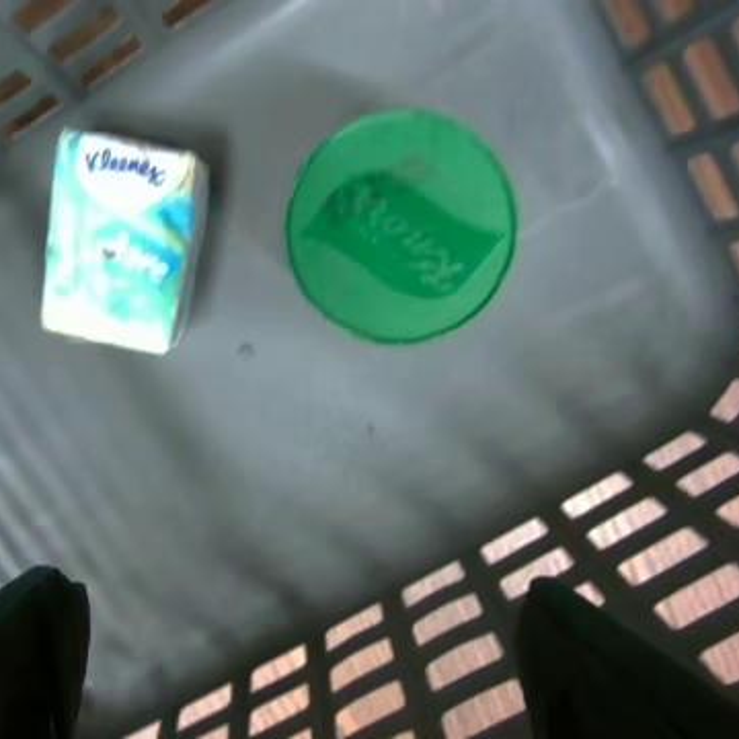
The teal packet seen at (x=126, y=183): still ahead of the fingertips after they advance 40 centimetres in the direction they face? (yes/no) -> No
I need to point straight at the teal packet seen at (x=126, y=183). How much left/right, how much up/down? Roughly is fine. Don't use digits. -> Left six centimetres, then up three centimetres
